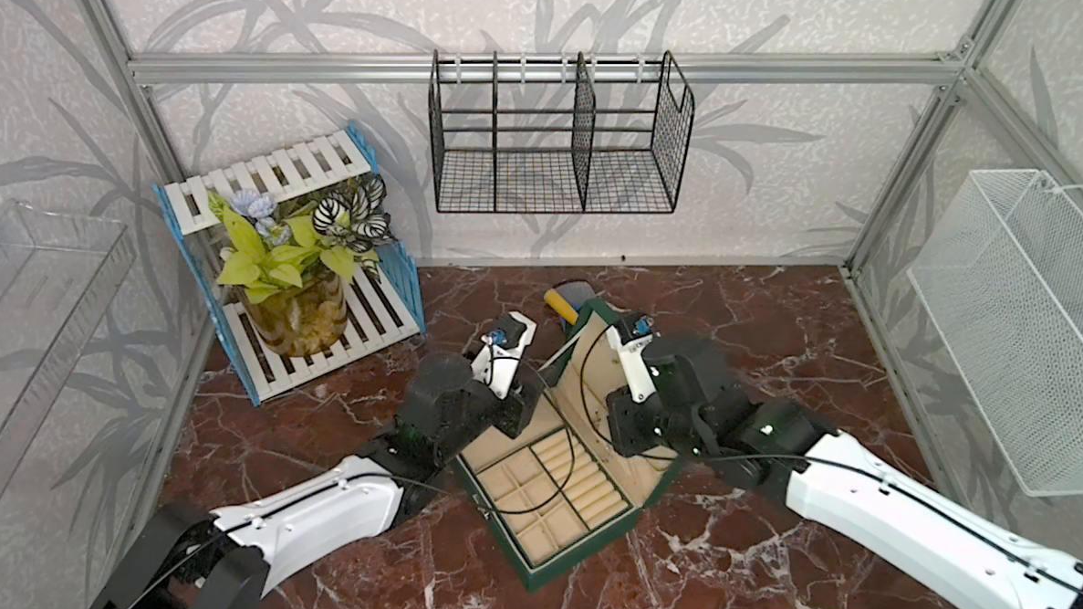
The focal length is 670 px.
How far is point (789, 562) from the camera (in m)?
0.882
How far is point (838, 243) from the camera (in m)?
1.250
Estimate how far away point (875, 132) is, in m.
1.076
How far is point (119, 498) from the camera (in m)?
0.972
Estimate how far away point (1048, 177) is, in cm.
79.8
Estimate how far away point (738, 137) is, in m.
1.082
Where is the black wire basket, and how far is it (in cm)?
(508, 134), 108.1 cm
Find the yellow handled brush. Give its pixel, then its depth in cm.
(567, 298), 115.4 cm
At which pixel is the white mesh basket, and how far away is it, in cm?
(1082, 384), 64.3 cm
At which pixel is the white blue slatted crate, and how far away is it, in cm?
(384, 307), 114.2 cm
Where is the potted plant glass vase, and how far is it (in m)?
(292, 265), 0.881 m
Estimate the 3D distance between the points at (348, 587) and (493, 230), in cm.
64.6
